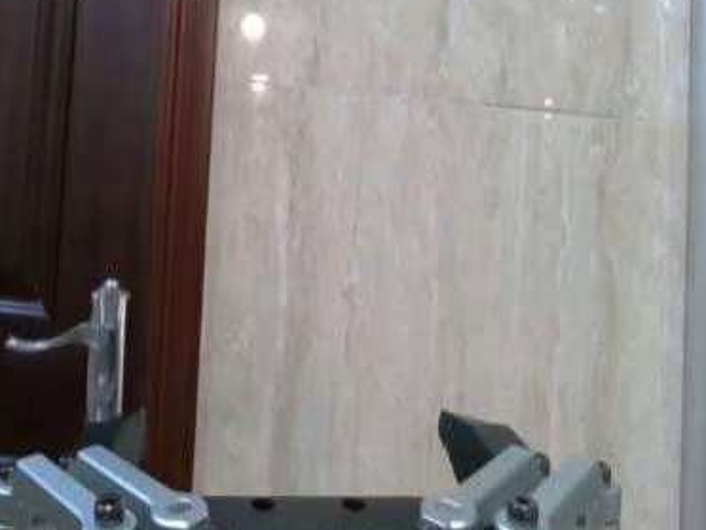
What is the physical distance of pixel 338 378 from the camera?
0.641m

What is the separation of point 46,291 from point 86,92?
187 millimetres

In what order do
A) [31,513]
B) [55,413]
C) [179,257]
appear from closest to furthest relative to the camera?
[31,513], [179,257], [55,413]

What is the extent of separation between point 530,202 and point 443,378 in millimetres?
169

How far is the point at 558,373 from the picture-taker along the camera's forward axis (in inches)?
26.74

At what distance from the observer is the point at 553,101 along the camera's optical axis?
0.689 m

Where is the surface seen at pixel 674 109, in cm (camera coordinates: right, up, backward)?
(34.3, 12.8, -71.0)

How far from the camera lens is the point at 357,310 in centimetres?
64.7

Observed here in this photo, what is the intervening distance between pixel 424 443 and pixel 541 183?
0.242 m

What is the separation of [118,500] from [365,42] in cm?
57.2

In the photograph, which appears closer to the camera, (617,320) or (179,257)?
(179,257)

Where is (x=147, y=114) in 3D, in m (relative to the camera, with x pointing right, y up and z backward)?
(-0.250, 0.136, -0.708)

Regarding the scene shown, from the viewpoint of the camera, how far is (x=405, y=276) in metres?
0.657

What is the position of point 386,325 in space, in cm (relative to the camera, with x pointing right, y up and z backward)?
(3.1, -4.7, -65.1)

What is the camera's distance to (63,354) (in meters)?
0.684

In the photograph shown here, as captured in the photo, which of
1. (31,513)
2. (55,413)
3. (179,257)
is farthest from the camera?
(55,413)

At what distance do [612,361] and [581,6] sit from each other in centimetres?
28.8

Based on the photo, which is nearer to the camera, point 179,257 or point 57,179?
point 179,257

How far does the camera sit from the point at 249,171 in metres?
0.634

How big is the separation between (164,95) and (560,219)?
0.430 meters

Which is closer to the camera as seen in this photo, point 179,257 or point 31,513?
point 31,513

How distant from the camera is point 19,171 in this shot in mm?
683

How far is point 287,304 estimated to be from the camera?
636 millimetres
